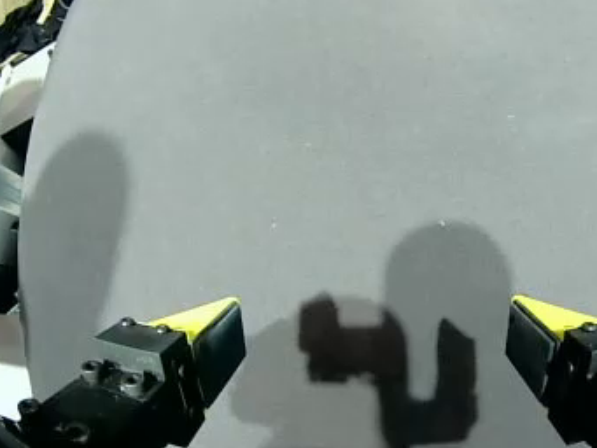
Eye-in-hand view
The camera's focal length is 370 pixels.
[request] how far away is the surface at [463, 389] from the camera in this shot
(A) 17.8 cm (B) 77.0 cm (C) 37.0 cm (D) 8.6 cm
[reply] A
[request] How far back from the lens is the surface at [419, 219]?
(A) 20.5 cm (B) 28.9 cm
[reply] A
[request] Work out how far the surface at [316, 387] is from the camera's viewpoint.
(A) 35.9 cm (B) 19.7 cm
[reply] B
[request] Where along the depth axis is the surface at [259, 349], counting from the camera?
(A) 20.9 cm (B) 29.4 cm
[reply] A
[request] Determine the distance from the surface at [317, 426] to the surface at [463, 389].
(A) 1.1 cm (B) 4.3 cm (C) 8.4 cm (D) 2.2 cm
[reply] C
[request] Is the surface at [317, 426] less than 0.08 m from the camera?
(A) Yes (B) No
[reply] B
